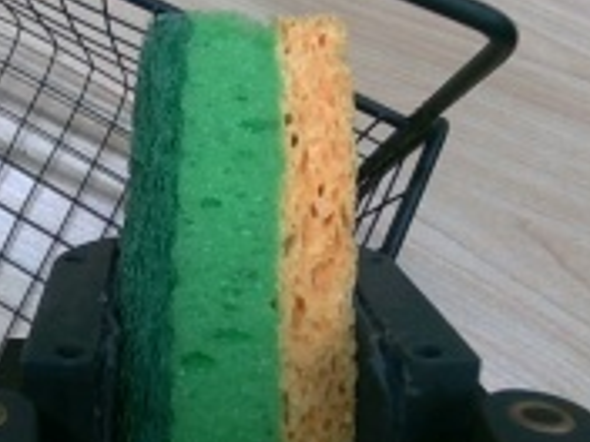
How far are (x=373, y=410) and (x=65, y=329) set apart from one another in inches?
1.34

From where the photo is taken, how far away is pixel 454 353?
78mm

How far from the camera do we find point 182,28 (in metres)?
0.09

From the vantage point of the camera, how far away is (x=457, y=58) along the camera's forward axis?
0.24 m

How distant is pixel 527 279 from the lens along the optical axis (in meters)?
0.23

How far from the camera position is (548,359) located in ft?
0.74

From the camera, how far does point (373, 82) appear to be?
23.8 centimetres

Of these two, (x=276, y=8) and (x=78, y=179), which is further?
(x=276, y=8)

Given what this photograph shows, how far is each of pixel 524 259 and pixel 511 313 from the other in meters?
0.02

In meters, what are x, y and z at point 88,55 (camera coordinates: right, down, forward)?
(-0.060, -0.048, 0.205)

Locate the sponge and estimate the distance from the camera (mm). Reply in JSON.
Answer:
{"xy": [236, 336], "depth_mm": 79}

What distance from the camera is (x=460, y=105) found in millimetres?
241

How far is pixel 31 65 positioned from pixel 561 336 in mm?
178

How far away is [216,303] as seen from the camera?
79 millimetres

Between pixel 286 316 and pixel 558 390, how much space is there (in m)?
0.17

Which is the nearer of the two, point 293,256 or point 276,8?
point 293,256

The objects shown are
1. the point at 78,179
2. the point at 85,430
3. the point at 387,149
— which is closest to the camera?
the point at 85,430

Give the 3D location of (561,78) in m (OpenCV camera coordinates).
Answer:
(0.081, -0.044, 0.250)
